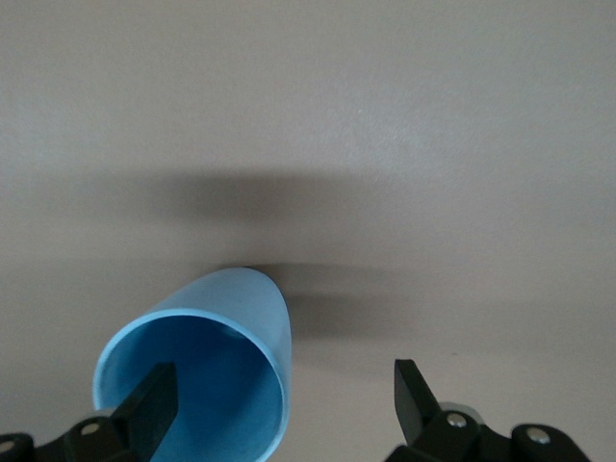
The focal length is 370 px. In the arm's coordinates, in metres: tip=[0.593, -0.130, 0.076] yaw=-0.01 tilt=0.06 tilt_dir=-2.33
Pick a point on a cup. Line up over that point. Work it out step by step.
Cup: pixel (208, 371)
Spot straight below the gripper: (285, 368)
Error right in the picture ≈ -0.050 m
Error up in the picture ≈ -0.027 m
Picture right, in the arm's axes = (cos(yaw), sin(yaw)) = (cos(-0.01), sin(-0.01)) = (1.000, -0.010)
Picture up, in the arm's axes = (-sin(yaw), cos(yaw)) = (0.010, 1.000)
Move = error right × picture right + error up × picture up = -0.050 × (1.000, -0.010) + (-0.027) × (0.010, 1.000) = (-0.050, -0.026) m
Target = tip + move = (0.593, -0.130) + (-0.050, -0.026) = (0.543, -0.156) m
Length of the move = √((-0.050)² + (-0.026)²) = 0.056 m
Lined up before the move (within 0.02 m)? 0.056 ≥ 0.02, so no
